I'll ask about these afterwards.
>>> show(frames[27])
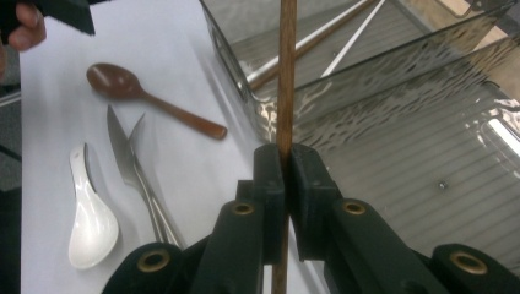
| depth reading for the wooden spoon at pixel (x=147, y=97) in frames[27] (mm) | 294 |
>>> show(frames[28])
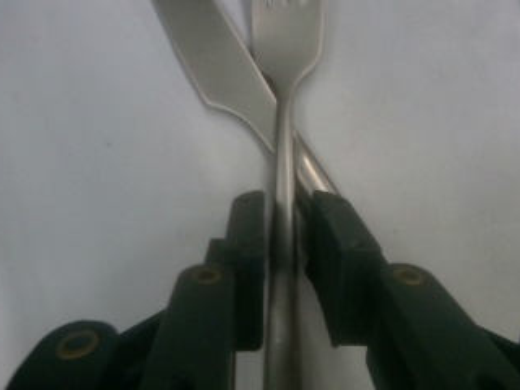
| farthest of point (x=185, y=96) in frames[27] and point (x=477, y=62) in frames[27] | point (x=185, y=96) in frames[27] |
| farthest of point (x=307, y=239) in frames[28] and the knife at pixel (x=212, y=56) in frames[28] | knife at pixel (x=212, y=56) in frames[28] |
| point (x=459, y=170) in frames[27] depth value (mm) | 246 |
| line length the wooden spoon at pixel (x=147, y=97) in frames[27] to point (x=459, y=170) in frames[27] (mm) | 323 |
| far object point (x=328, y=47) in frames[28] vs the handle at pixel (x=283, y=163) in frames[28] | point (x=328, y=47) in frames[28] |
